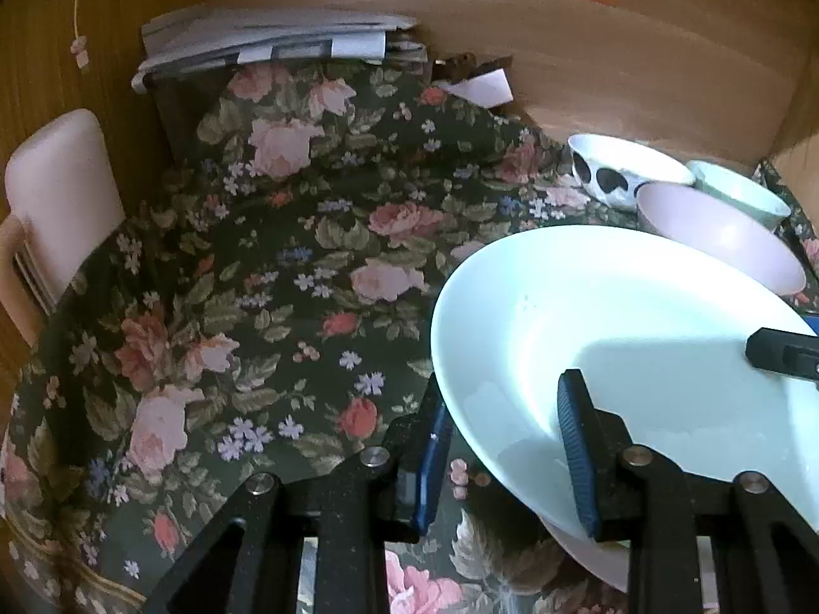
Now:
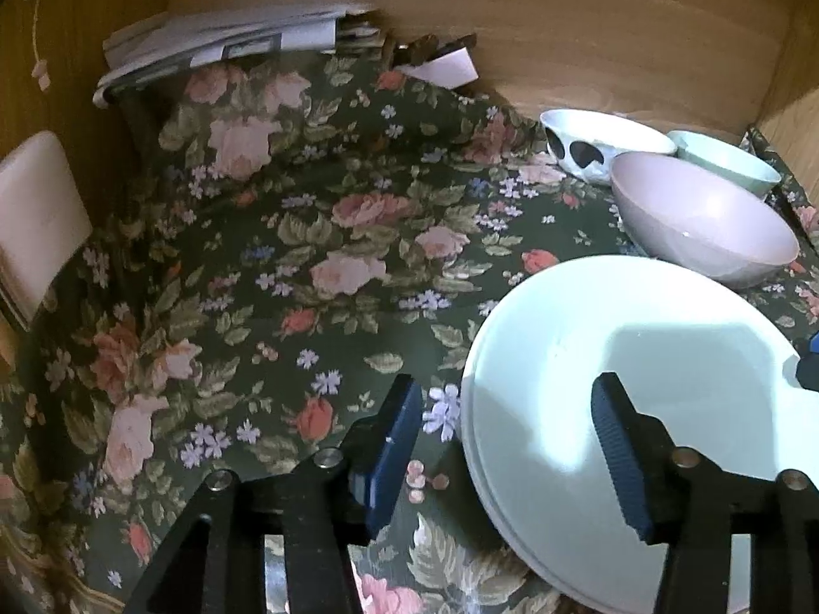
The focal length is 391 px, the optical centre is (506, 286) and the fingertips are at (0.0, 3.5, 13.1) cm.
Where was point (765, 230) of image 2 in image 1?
[774, 262]
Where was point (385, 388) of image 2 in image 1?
[424, 387]
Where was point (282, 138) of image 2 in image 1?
[323, 143]
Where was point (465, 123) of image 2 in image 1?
[499, 142]
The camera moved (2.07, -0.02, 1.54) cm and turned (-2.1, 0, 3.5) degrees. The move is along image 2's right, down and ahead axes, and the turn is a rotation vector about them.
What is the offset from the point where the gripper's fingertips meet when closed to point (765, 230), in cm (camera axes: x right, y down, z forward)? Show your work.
Same point in image 1: (774, 262)
Lens distortion: too large to triangulate
Estimated depth ~ 26.3 cm
Right of the camera ~ 21.0 cm
Down from the camera ~ -4.5 cm
From the fingertips = (right, down, depth) - fingertips = (21.0, -4.5, 26.3) - (0.0, 3.5, 13.1) = (21.0, -8.0, 13.2) cm
Would the fingertips close on that exact spot? no
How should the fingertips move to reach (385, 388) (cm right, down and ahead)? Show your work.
Same point in image 1: (424, 387)
Lens distortion: too large to triangulate
Estimated depth ~ 17.0 cm
Right of the camera ~ -5.6 cm
Down from the camera ~ 4.7 cm
From the fingertips = (right, down, depth) - fingertips = (-5.6, 4.7, 17.0) - (0.0, 3.5, 13.1) = (-5.6, 1.2, 3.9) cm
Would the fingertips close on that exact spot? no
